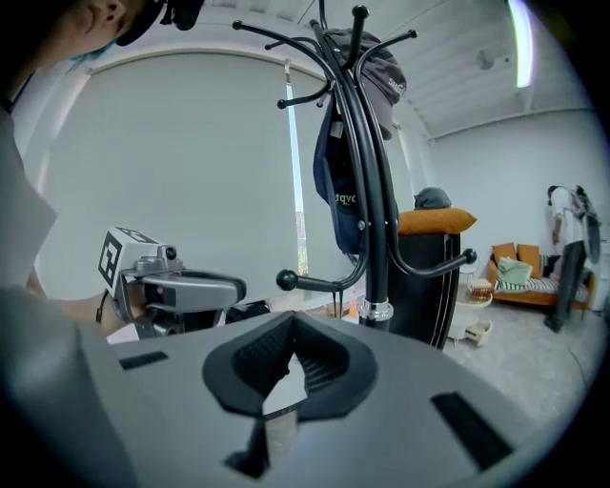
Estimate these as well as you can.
Which is the far one, the spot at pixel (274, 324) or the pole seen at (372, 220)? The pole seen at (372, 220).
Depth ordering question: the spot at pixel (261, 112) in front of the spot at pixel (315, 176) relative to the camera? Answer yes or no. No.
does the spot at pixel (419, 304) exceed 0.95 m in distance from the camera
Answer yes or no. No.
Need depth of the spot at pixel (285, 232) from the camera. Roughly is fine. Estimated at 0.79 m.
What's the distance to the spot at pixel (391, 287) from the camera position? Roughly is fine. It's roughly 0.72 m from the lens.
distance the spot at pixel (315, 176) and the pole seen at (372, 220)
Roughly is fine. Estimated: 0.13 m.
Tell me the distance from the viewpoint to the spot at pixel (261, 243). Roughly is fine. It's roughly 0.73 m from the lens.
